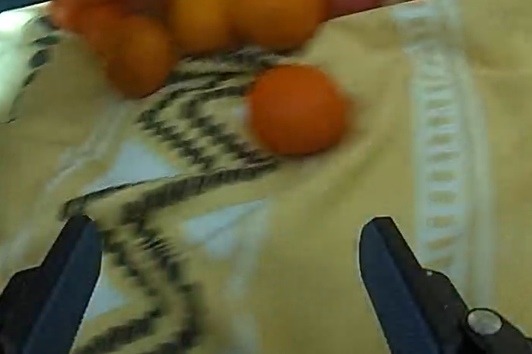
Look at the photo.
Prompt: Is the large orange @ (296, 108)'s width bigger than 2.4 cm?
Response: yes

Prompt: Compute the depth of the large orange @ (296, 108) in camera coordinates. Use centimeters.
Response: approximately 17.0 cm

